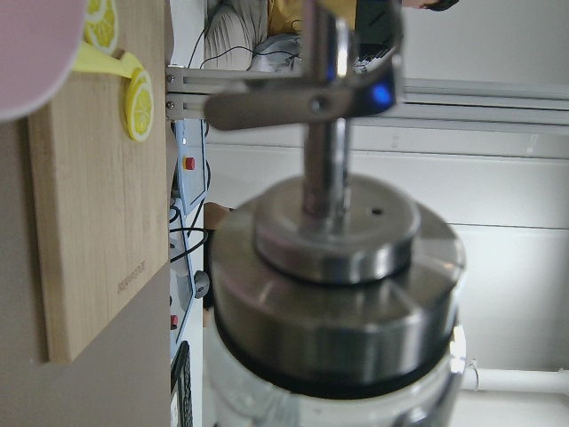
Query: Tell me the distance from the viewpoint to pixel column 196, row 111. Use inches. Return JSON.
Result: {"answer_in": 21.2}
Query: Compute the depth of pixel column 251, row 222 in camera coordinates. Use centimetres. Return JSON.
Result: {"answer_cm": 19.3}
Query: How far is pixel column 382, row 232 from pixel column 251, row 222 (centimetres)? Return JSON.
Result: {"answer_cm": 6.3}
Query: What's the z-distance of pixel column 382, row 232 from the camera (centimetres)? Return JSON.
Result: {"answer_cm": 16.1}
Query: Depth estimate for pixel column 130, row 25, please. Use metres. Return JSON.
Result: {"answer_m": 0.380}
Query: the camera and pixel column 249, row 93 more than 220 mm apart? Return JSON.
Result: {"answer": false}
